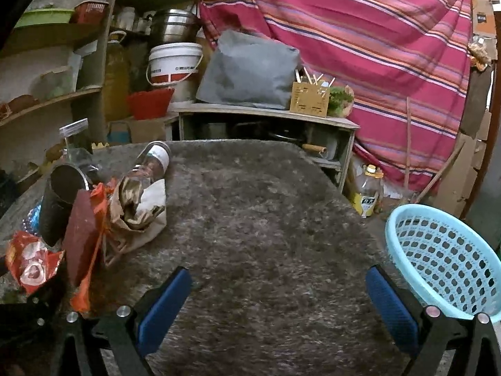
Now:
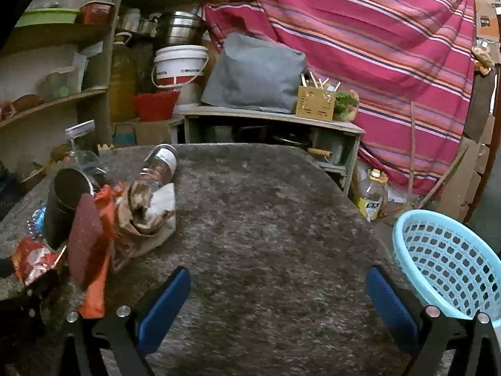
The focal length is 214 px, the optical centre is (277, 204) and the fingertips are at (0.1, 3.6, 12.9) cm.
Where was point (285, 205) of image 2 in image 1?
[277, 200]
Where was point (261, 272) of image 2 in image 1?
[249, 266]
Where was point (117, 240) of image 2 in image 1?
[108, 235]
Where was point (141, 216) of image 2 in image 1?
[132, 212]
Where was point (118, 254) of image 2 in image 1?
[109, 250]
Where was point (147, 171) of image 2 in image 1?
[139, 168]
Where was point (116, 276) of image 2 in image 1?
[108, 271]
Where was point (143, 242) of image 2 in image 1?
[134, 238]
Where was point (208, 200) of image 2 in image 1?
[199, 196]
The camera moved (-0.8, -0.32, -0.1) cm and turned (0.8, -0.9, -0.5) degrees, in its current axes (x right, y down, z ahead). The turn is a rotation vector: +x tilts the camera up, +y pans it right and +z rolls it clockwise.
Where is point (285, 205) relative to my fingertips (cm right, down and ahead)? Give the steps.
In image 1: (277, 200)
Lens distortion: small
With the camera's turn undone = (277, 200) rotated by (-0.8, 0.9, 0.5) degrees = (280, 203)
Disparity in x = 280 - 285 = -5 px, too small to triangulate
Estimated depth: about 30.0 cm
Right of the camera = (x - centre x) * depth / focal length = (285 - 277) * 30.0 / 214 = 1.1 cm
Down from the camera = (y - centre y) * depth / focal length = (205 - 204) * 30.0 / 214 = 0.1 cm
Offset = (right, down, depth) - fingertips = (1.1, 0.1, 30.0) - (0.1, 3.6, 12.9) = (1.0, -3.5, 17.1) cm
If I closed now, would that point be between the fingertips? no
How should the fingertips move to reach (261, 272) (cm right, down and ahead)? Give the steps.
In image 1: (249, 266)
Lens distortion: small
With the camera's turn undone = (249, 266) rotated by (-0.8, 0.9, 0.5) degrees = (252, 269)
Disparity in x = 252 - 261 = -9 px, too small to triangulate
Estimated depth: about 19.2 cm
Right of the camera: about -1.5 cm
Down from the camera: about 6.3 cm
Offset = (right, down, depth) - fingertips = (-1.5, 6.3, 19.2) - (0.1, 3.6, 12.9) = (-1.6, 2.7, 6.3) cm
If I closed now, would that point be between the fingertips? no
